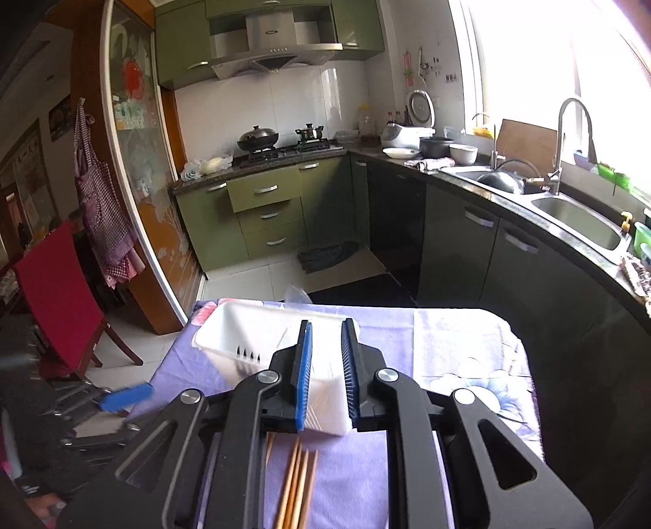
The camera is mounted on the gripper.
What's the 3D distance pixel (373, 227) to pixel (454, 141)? approx 31.7 inches
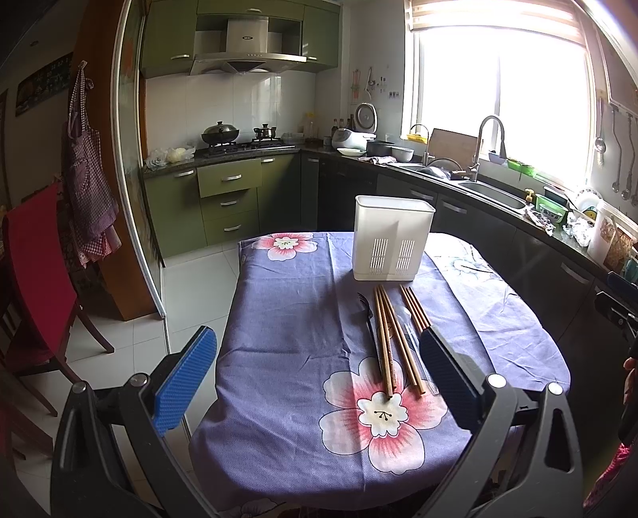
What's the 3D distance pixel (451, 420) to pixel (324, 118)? approx 103.9 inches
